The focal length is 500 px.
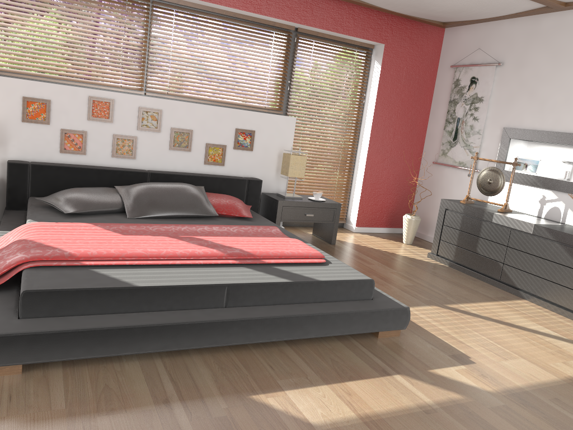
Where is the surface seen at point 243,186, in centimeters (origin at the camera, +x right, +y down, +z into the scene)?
(-41, -27, 470)

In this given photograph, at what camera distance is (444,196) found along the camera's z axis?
221 inches

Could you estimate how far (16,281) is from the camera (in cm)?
250

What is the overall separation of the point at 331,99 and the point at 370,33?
2.57 feet

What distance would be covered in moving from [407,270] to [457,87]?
231 centimetres

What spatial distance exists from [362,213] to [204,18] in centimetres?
270

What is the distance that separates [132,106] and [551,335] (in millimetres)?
3676

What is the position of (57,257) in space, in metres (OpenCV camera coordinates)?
(-1.13, 0.21, 2.45)

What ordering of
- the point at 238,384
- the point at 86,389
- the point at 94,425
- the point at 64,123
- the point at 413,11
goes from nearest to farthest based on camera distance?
the point at 94,425 → the point at 86,389 → the point at 238,384 → the point at 64,123 → the point at 413,11

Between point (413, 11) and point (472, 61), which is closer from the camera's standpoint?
point (413, 11)

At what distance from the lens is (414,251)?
5.17 m

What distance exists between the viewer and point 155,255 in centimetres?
268

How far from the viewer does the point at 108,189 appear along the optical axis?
383 cm

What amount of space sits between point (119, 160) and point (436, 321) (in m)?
2.92

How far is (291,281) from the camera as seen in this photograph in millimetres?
2675

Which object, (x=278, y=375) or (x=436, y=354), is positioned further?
(x=436, y=354)

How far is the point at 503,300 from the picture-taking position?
154 inches

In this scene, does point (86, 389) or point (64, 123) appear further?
point (64, 123)

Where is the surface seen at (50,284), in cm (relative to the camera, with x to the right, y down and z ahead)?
(-105, 31, 220)

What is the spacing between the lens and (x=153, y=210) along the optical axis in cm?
370

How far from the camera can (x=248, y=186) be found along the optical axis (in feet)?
15.5

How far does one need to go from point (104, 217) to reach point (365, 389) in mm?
2237

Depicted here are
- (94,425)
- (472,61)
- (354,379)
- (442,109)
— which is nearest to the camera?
(94,425)
